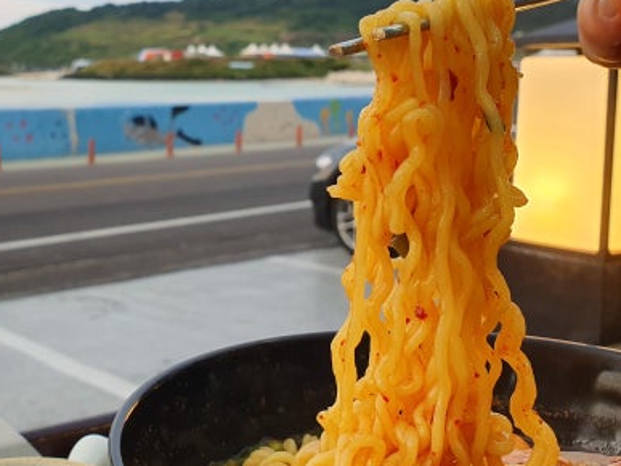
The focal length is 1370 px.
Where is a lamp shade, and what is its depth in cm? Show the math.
Pixel: (592, 156)
Edge pixels: (573, 55), (612, 253)
Size in pixels = √((612 - 573)² + (253 - 55)²) = 202 px
Actual size ≈ 19.4 cm
Distance from the camera = focal length × actual size / size in pixels = 1370 × 19.4 / 202 = 131.6 cm
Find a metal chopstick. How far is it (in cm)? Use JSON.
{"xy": [519, 7], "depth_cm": 47.9}
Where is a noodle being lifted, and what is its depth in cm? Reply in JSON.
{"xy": [427, 354], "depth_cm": 46.9}
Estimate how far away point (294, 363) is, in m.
0.54
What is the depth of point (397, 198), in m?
0.46
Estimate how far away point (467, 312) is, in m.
0.47
